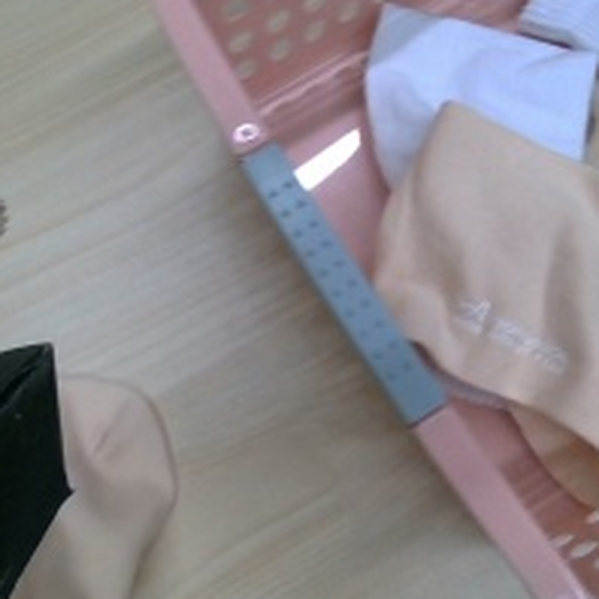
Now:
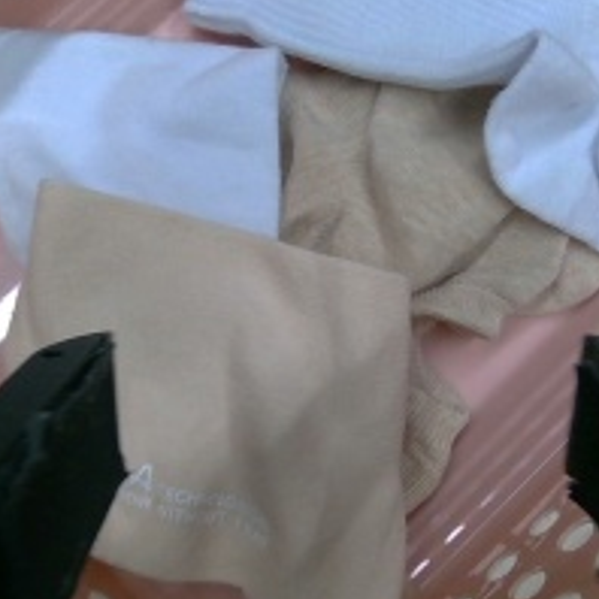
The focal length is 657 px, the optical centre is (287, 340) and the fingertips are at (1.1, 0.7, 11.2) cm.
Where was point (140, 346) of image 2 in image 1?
[495, 221]
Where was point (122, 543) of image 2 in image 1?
[454, 354]
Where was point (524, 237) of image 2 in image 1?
out of view
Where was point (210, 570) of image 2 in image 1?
[510, 387]
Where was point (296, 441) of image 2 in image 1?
[598, 302]
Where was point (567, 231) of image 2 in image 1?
out of view
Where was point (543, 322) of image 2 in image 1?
out of view
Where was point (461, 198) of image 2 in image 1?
out of view
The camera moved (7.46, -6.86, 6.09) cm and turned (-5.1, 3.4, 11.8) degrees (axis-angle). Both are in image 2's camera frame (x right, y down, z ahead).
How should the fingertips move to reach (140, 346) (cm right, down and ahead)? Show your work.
In image 1: (495, 221)
Lens distortion: small
With the camera's turn undone = (495, 221) rotated by (5.1, -3.4, -11.8) degrees = (423, 126)
Parallax in x = 423 - 140 = 283 px
Pixels from centre = 423 - 287 = 136 px
Depth = (focal length * move right - pixels from centre * move ahead) / parallax = (657 * 7.46 - 136 * 6.09) / 283 = (4901.22 - 828.24) / 283 = 4072.98 / 283 = 14.4 cm
Right of the camera = (x - centre x) * depth / focal length = (140 - 287) * 14.4 / 657 = -3.2 cm
Down from the camera = (y - centre y) * depth / focal length = (346 - 340) * 14.4 / 657 = 0.1 cm
Offset = (right, down, depth) - fingertips = (-3.2, 0.1, 14.4) - (1.1, 0.7, 11.2) = (-4.3, -0.6, 3.2) cm
Between the fingers? no
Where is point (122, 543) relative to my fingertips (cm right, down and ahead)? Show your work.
In image 1: (454, 354)
Lens distortion: small
With the camera's turn undone = (454, 354) rotated by (5.1, -3.4, -11.8) degrees = (407, 266)
Parallax in x = 407 - 122 = 285 px
Pixels from centre = 407 - 287 = 120 px
Depth = (focal length * move right - pixels from centre * move ahead) / parallax = (657 * 7.46 - 120 * 6.09) / 285 = (4901.22 - 730.8) / 285 = 4170.42 / 285 = 14.6 cm
Right of the camera = (x - centre x) * depth / focal length = (122 - 287) * 14.6 / 657 = -3.7 cm
Down from the camera = (y - centre y) * depth / focal length = (543 - 340) * 14.6 / 657 = 4.5 cm
Offset = (right, down, depth) - fingertips = (-3.7, 4.5, 14.6) - (1.1, 0.7, 11.2) = (-4.8, 3.8, 3.4) cm
Between the fingers? no
